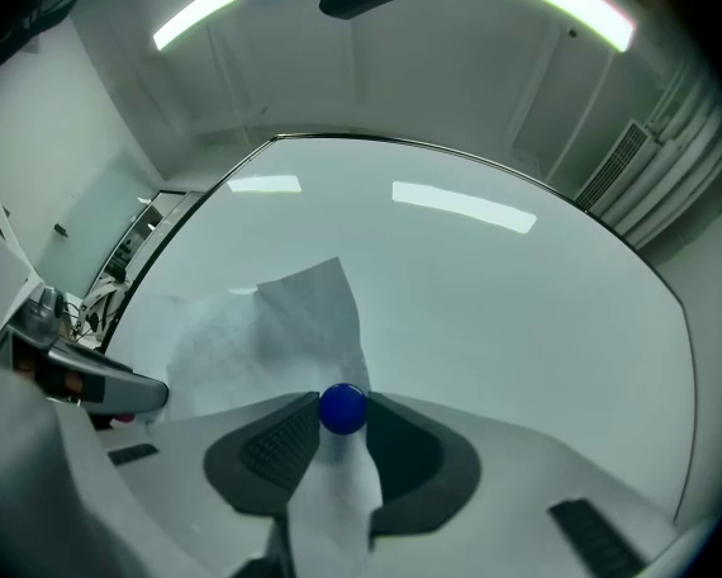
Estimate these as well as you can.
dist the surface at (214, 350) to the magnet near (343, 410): 107 millimeters
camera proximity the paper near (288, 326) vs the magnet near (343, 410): the magnet
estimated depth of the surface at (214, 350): 118 millimeters
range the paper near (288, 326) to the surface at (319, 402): 55 millimeters
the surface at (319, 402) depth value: 100 millimeters
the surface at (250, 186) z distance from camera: 236 millimeters
